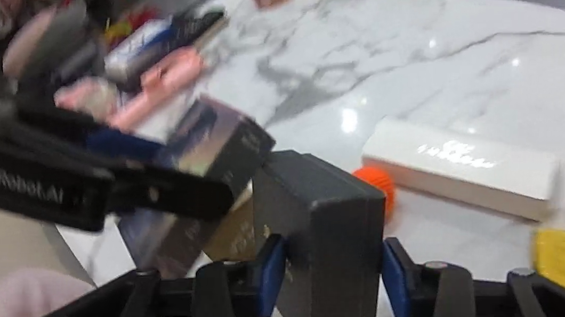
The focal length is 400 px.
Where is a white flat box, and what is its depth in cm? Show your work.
Location: (463, 165)
Endpoints: (453, 200), (467, 136)
Apparent size = √((467 - 453)² + (200 - 136)²) = 66 px
True size ≈ 5.4 cm
Depth = focal length · true size / apparent size = 400 · 5.4 / 66 = 32.7 cm
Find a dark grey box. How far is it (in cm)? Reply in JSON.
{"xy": [325, 245], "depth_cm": 11.7}
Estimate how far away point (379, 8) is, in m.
0.564
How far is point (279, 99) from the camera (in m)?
0.470
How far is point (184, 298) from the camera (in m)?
0.084
